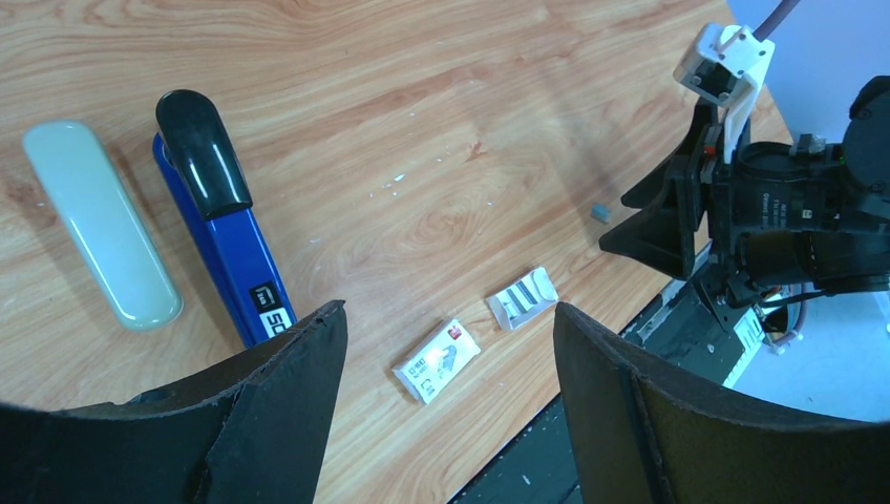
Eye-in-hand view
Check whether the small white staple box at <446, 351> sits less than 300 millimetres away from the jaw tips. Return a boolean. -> true
